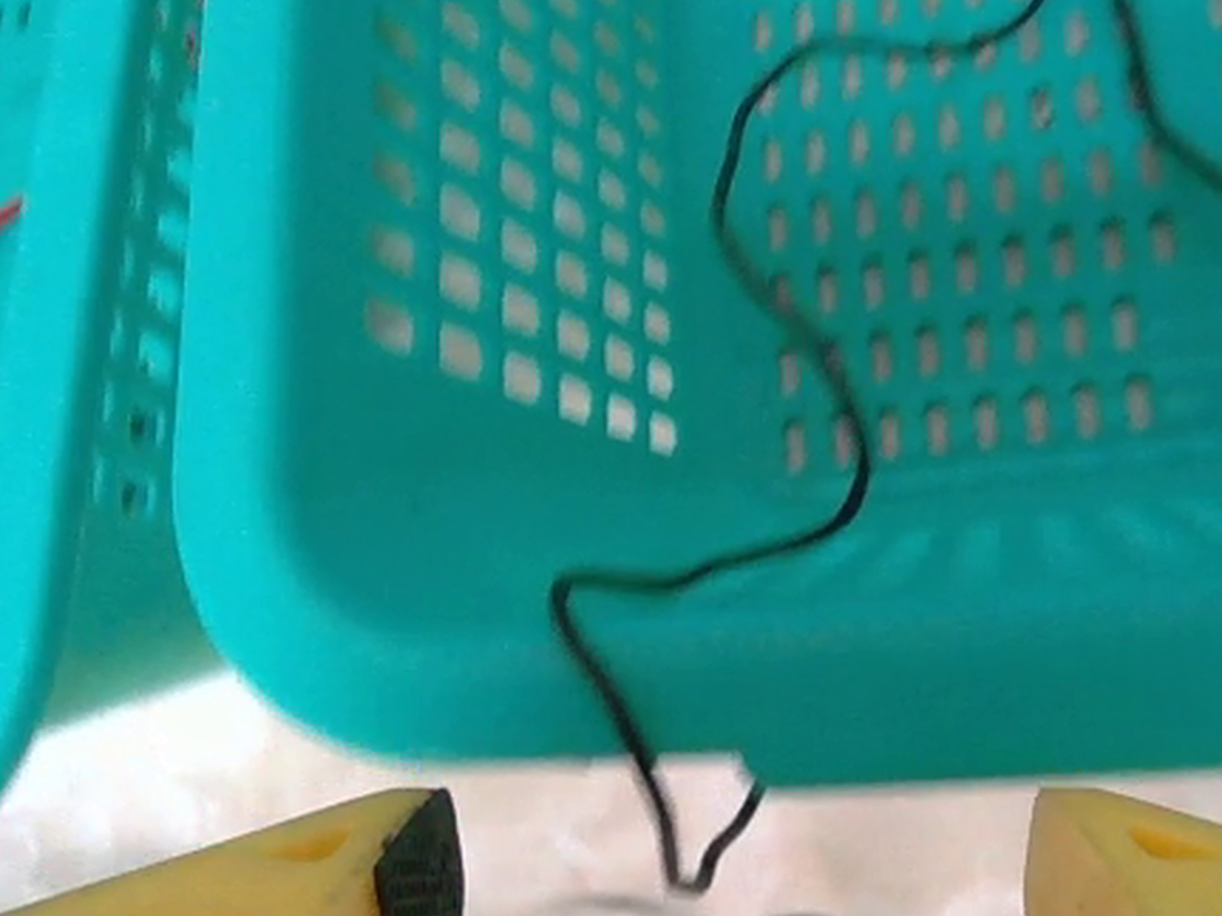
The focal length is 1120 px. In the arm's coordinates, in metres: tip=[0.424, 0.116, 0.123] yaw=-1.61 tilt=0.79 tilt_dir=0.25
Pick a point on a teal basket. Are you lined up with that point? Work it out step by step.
Teal basket: pixel (1166, 616)
Where the gripper would land, going straight down: (910, 803)
Error right in the image ≈ 0.036 m
Error up in the image ≈ 0.018 m
Image right, in the arm's axes = (cos(yaw), sin(yaw)) = (cos(-1.61), sin(-1.61)) = (-0.039, -0.999)
Image up, in the arm's axes = (-sin(yaw), cos(yaw)) = (0.999, -0.039)
Move = error right × image right + error up × image up = 0.036 × (-0.039, -0.999) + 0.018 × (0.999, -0.039) = (0.017, -0.037) m
Target = tip + move = (0.424, 0.116) + (0.017, -0.037) = (0.441, 0.079) m
Length of the move = √(0.017² + (-0.037)²) = 0.041 m
Lined up (within 0.02 m)? 0.041 ≥ 0.02, so no
